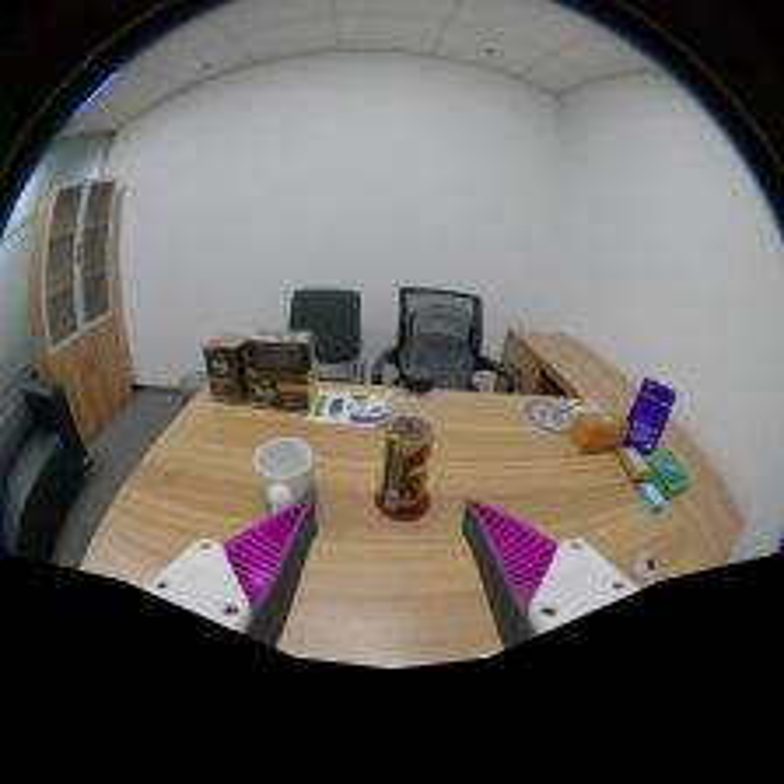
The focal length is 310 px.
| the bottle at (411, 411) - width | 6 cm |
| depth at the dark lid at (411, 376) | 36 cm |
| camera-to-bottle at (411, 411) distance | 36 cm |
